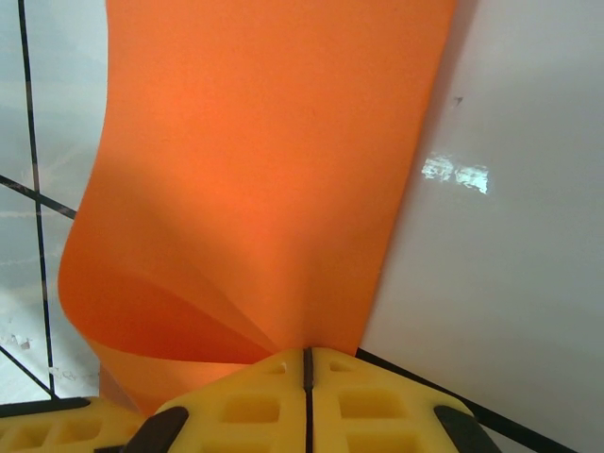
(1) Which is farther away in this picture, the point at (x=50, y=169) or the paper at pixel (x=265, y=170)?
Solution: The point at (x=50, y=169).
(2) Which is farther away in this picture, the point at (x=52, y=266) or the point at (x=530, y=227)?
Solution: The point at (x=52, y=266).
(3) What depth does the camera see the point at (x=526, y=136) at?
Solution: 6.1 cm.
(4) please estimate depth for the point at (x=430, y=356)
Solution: 7.7 cm.
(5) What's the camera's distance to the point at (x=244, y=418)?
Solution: 7.2 cm.
